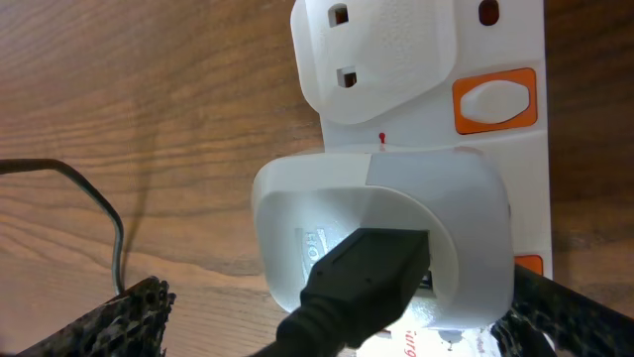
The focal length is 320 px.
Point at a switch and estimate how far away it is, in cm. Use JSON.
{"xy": [496, 100], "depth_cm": 8.7}
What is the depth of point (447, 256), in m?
0.07
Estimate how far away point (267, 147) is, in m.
0.15
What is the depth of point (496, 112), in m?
0.09
